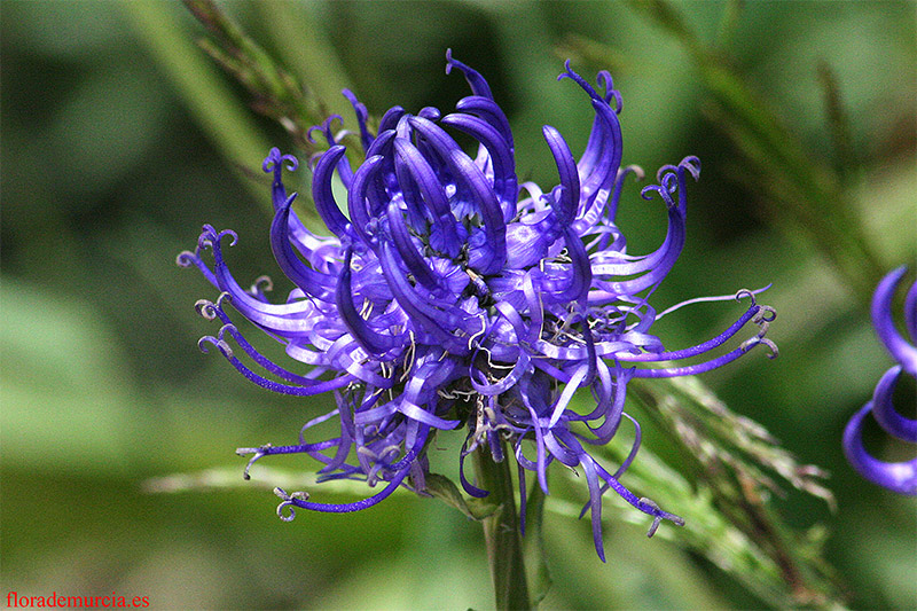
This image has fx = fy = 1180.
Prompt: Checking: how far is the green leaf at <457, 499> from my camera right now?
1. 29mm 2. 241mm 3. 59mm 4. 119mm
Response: 3

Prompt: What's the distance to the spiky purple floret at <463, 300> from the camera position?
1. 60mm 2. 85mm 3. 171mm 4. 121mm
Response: 1

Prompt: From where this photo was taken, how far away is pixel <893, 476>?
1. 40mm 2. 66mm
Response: 2

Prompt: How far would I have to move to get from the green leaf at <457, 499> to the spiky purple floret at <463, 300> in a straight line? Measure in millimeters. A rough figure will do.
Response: 10mm

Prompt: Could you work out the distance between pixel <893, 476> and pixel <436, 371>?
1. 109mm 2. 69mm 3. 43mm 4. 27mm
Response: 4

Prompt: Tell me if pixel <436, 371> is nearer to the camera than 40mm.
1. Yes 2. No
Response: 2

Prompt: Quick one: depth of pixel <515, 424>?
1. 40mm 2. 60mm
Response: 2

